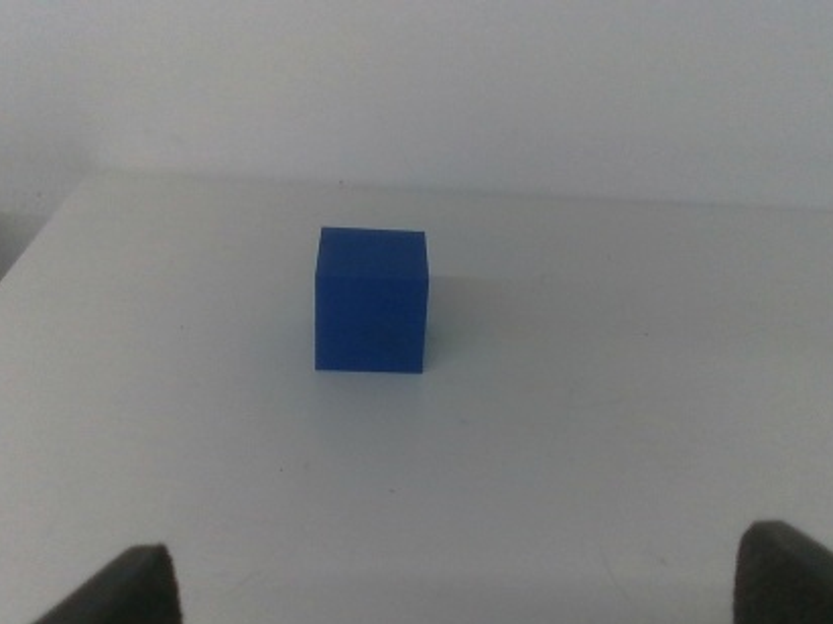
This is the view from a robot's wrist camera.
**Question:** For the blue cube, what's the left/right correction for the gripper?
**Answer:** 3.3 centimetres to the left

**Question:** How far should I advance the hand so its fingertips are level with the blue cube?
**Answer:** 30.1 centimetres

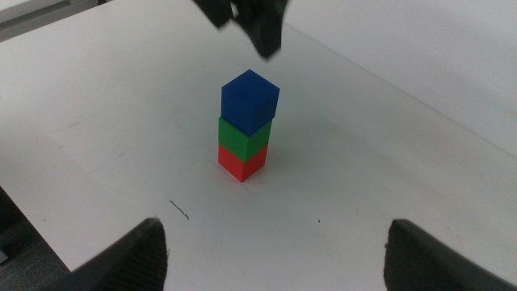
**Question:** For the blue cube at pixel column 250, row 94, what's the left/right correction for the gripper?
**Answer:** 1.7 centimetres to the left

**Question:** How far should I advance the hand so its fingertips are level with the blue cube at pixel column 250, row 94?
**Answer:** 30.9 centimetres

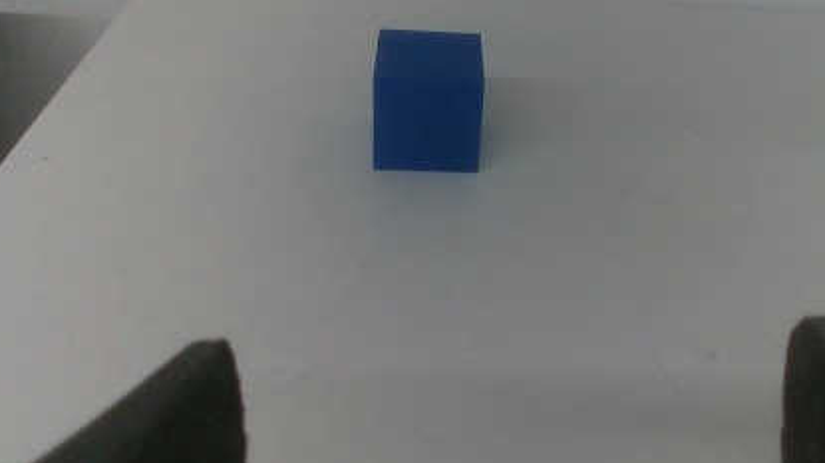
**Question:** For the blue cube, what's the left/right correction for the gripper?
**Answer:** 3.3 centimetres to the left

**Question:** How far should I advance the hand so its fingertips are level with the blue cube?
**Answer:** 30.6 centimetres

